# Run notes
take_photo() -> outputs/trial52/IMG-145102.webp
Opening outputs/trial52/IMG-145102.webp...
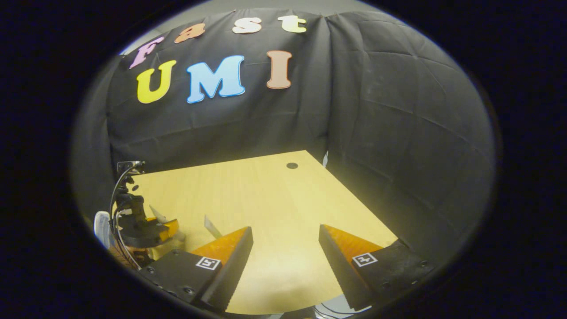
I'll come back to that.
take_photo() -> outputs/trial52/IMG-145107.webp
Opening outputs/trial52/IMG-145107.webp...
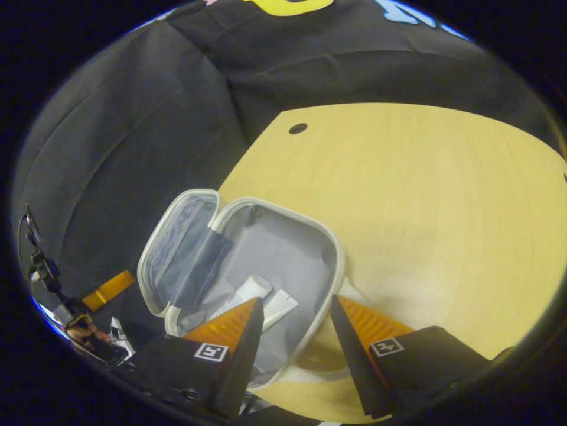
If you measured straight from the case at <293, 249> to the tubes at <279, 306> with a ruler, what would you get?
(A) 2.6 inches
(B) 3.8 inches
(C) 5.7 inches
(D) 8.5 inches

B

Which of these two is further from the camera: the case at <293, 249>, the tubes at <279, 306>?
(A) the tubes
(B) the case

B

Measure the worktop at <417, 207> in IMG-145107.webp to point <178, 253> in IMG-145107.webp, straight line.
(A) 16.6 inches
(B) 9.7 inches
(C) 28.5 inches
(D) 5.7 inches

A

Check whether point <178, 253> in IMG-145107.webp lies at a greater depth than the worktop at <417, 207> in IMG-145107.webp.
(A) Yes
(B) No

A

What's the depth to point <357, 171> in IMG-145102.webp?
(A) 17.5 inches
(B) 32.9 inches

B

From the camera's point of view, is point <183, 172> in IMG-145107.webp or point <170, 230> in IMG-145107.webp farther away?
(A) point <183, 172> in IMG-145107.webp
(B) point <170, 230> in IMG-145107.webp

A

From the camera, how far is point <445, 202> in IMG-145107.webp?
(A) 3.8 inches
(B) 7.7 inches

B

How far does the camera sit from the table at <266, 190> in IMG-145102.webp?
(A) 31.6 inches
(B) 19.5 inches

B

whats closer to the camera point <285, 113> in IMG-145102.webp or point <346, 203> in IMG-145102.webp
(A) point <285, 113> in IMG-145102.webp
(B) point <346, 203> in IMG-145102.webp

B

